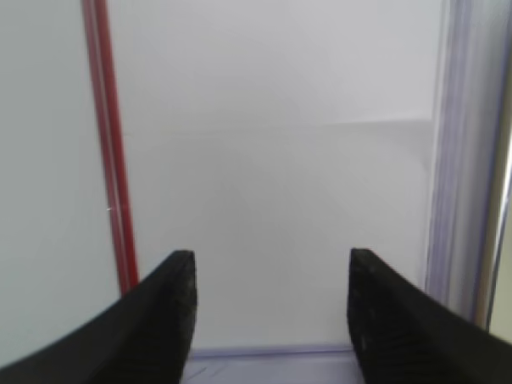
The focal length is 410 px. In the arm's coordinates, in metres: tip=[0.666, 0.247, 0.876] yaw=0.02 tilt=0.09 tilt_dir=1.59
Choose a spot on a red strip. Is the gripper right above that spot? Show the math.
Red strip: at (96, 17)
Where the gripper would land: (269, 186)
Offset right in the image ≈ -0.079 m
Offset up in the image ≈ 0.080 m
Image right, in the arm's axes = (cos(yaw), sin(yaw)) = (cos(0.02), sin(0.02)) = (1.000, 0.020)
Image up, in the arm's axes = (-sin(yaw), cos(yaw)) = (-0.020, 1.000)
Move = offset right × image right + offset up × image up = -0.079 × (1.000, 0.020) + 0.080 × (-0.020, 1.000) = (-0.081, 0.078) m
New position = tip + move = (0.666, 0.247) + (-0.081, 0.078) = (0.585, 0.325) m
Distance to move = √((-0.081)² + 0.078²) = 0.112 m
Lined up (within 0.02 m)? 0.112 ≥ 0.02, so no
